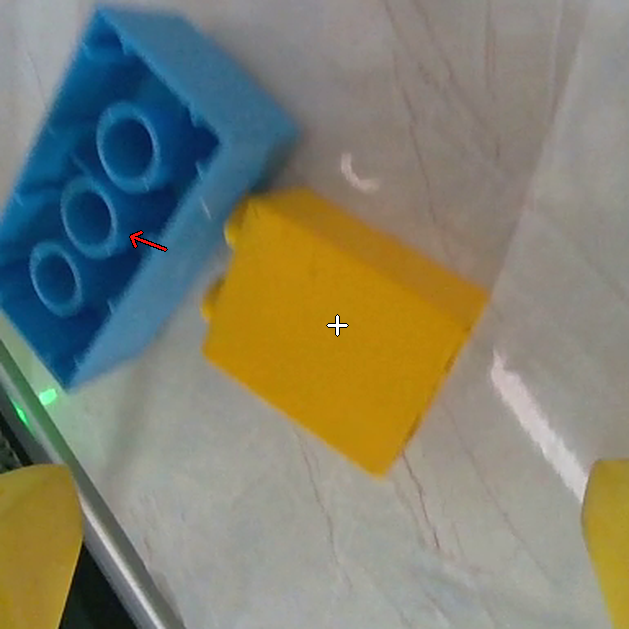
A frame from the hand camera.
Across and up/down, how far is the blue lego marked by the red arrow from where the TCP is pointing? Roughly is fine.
left: 3 centimetres, then up: 3 centimetres
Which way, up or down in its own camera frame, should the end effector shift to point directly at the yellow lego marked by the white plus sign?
up
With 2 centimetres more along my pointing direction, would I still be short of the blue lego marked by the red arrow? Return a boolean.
true
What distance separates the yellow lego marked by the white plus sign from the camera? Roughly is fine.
10 centimetres
